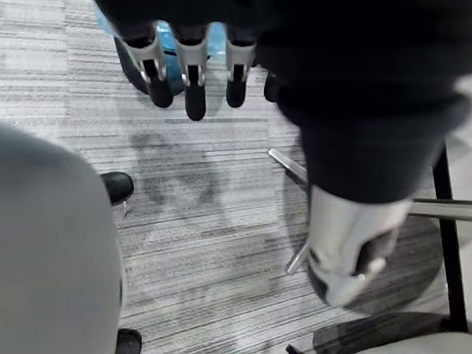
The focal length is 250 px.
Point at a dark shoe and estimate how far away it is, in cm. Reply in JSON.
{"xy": [119, 185], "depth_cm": 52.6}
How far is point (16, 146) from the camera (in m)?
0.120
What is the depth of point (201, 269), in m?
0.600
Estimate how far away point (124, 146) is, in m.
0.564
